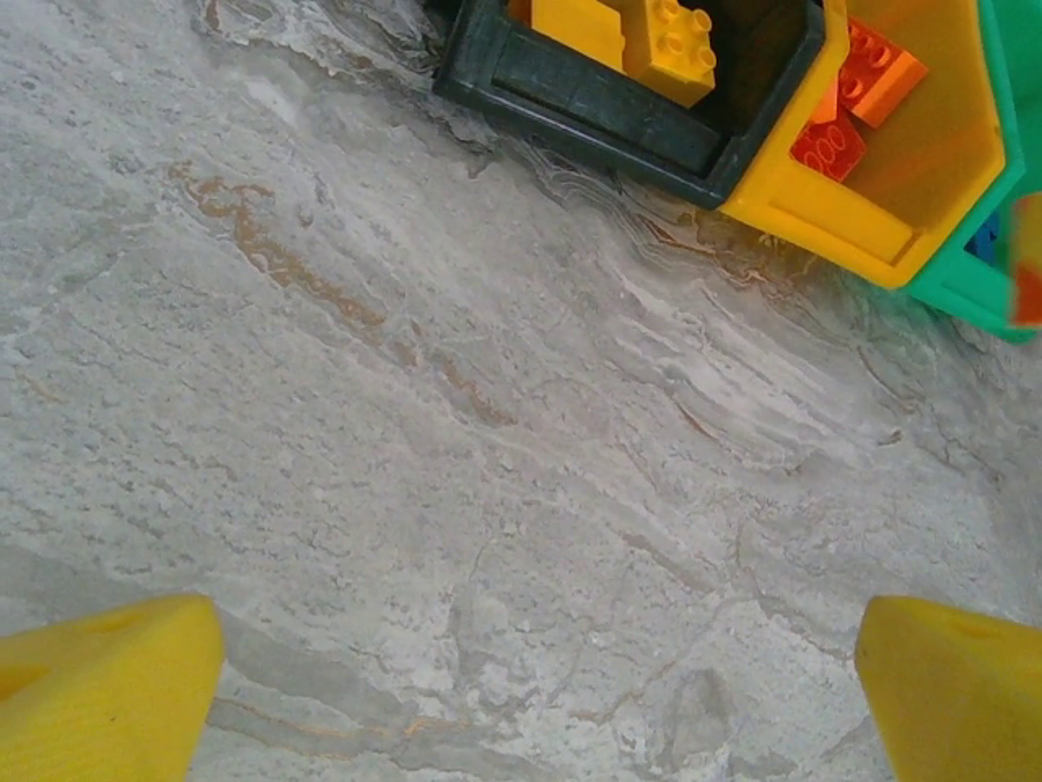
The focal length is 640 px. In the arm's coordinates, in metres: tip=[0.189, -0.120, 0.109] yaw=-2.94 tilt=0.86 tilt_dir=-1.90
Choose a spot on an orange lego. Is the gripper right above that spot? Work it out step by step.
Orange lego: pixel (881, 72)
Going straight down, the gripper lands at: (351, 600)
Offset right in the picture ≈ 0.215 m
Offset up in the picture ≈ 0.234 m
Picture right, in the arm's axes = (cos(yaw), sin(yaw)) = (cos(-2.94), sin(-2.94)) = (-0.980, -0.200)
Picture up, in the arm's axes = (-sin(yaw), cos(yaw)) = (0.200, -0.980)
Move = offset right × picture right + offset up × picture up = 0.215 × (-0.980, -0.200) + 0.234 × (0.200, -0.980) = (-0.164, -0.272) m
New position = tip + move = (0.189, -0.120) + (-0.164, -0.272) = (0.025, -0.392) m
Length of the move = √((-0.164)² + (-0.272)²) = 0.318 m
Lined up (within 0.02 m)? 0.318 ≥ 0.02, so no
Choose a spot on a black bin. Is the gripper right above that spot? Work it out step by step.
Black bin: pixel (500, 69)
Going straight down, the gripper lands at: (351, 600)
Offset right in the picture ≈ 0.023 m
Offset up in the picture ≈ 0.157 m
Picture right, in the arm's axes = (cos(yaw), sin(yaw)) = (cos(-2.94), sin(-2.94)) = (-0.980, -0.200)
Picture up, in the arm's axes = (-sin(yaw), cos(yaw)) = (0.200, -0.980)
Move = offset right × picture right + offset up × picture up = 0.023 × (-0.980, -0.200) + 0.157 × (0.200, -0.980) = (0.009, -0.158) m
New position = tip + move = (0.189, -0.120) + (0.009, -0.158) = (0.198, -0.278) m
Length of the move = √(0.009² + (-0.158)²) = 0.158 m
Lined up (within 0.02 m)? 0.158 ≥ 0.02, so no
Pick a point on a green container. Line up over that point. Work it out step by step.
Green container: pixel (956, 284)
Going straight down, the gripper lands at: (351, 600)
Offset right in the picture ≈ 0.278 m
Offset up in the picture ≈ 0.144 m
Picture right, in the arm's axes = (cos(yaw), sin(yaw)) = (cos(-2.94), sin(-2.94)) = (-0.980, -0.200)
Picture up, in the arm's axes = (-sin(yaw), cos(yaw)) = (0.200, -0.980)
Move = offset right × picture right + offset up × picture up = 0.278 × (-0.980, -0.200) + 0.144 × (0.200, -0.980) = (-0.244, -0.197) m
New position = tip + move = (0.189, -0.120) + (-0.244, -0.197) = (-0.055, -0.317) m
Length of the move = √((-0.244)² + (-0.197)²) = 0.314 m
Lined up already (within 0.02 m)? 0.314 ≥ 0.02, so no
